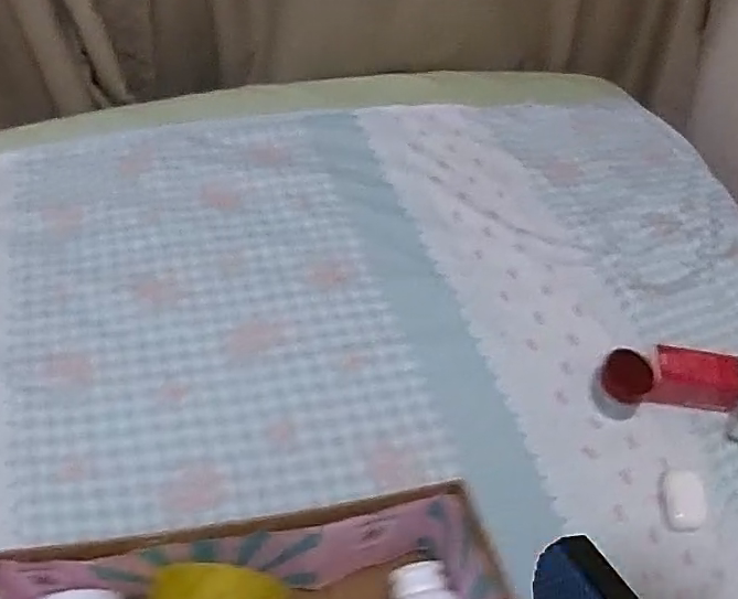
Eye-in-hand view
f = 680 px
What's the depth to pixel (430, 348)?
26.1 inches
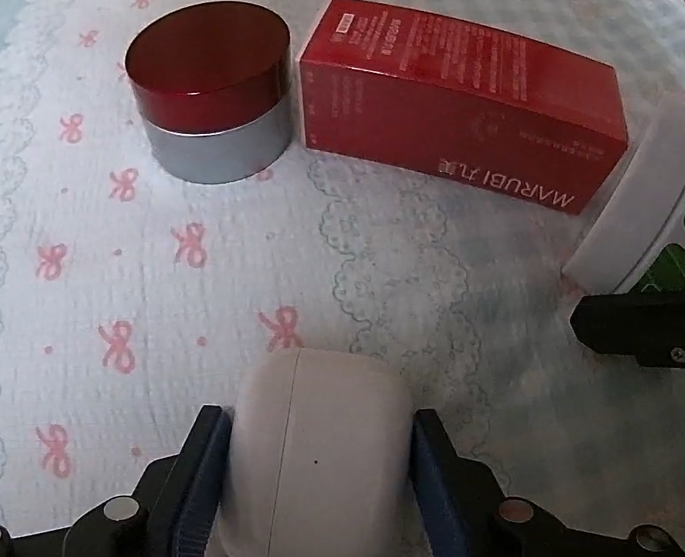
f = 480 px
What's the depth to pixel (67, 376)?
4.9 inches
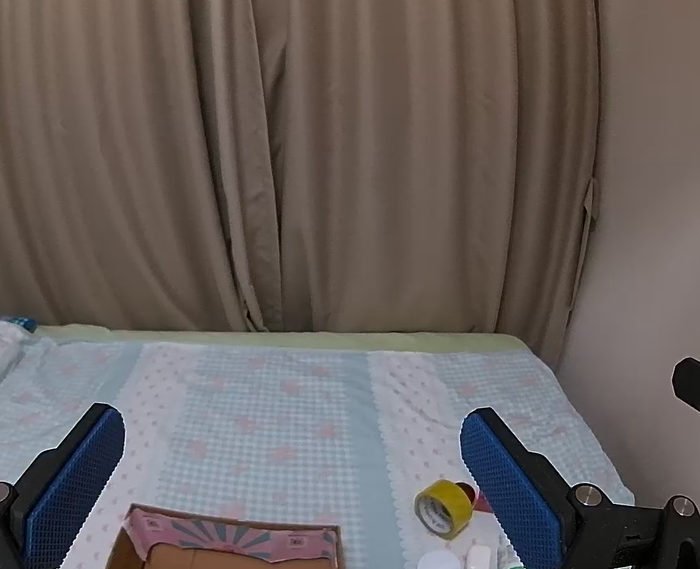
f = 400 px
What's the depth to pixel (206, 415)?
33.3 inches
